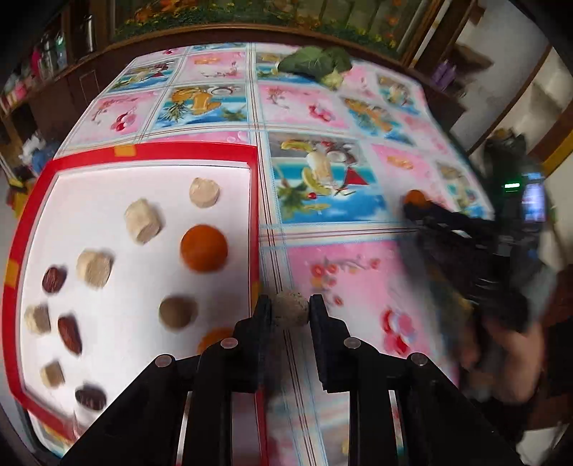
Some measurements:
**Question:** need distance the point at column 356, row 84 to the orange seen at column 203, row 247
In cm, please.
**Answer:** 46.1 cm

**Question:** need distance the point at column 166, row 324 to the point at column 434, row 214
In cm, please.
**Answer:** 22.7 cm

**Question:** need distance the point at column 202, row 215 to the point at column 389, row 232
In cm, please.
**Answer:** 16.8 cm

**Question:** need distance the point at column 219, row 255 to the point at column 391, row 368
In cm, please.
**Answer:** 11.4 cm

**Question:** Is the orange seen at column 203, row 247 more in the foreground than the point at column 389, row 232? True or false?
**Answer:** true

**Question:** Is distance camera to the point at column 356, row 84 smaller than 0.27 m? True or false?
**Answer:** false

